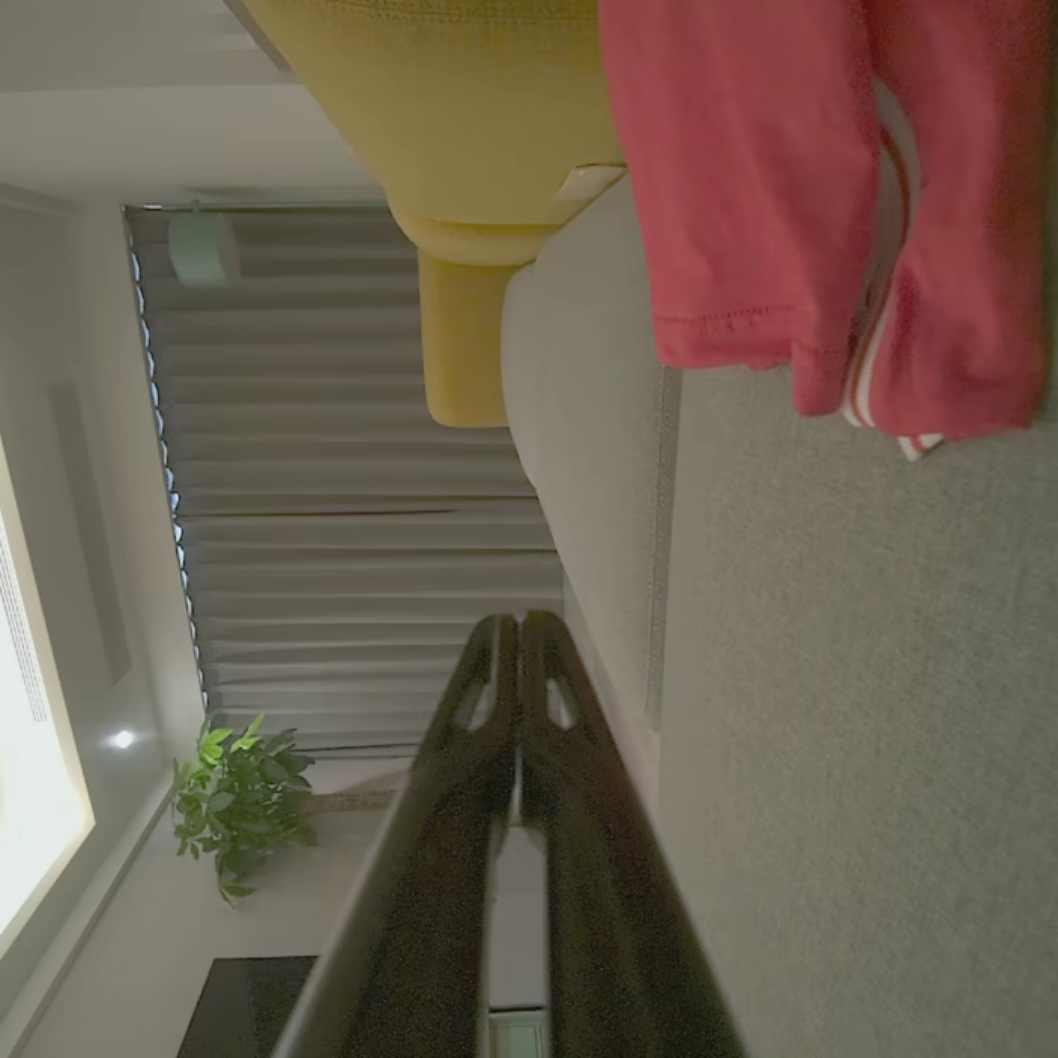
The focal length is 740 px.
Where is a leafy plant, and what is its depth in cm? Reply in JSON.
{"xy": [241, 785], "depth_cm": 346.2}
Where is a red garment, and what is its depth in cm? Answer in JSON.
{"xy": [747, 56], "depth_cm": 17.3}
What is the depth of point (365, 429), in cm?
379.1
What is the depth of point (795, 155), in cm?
17.2
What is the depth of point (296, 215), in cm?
344.2
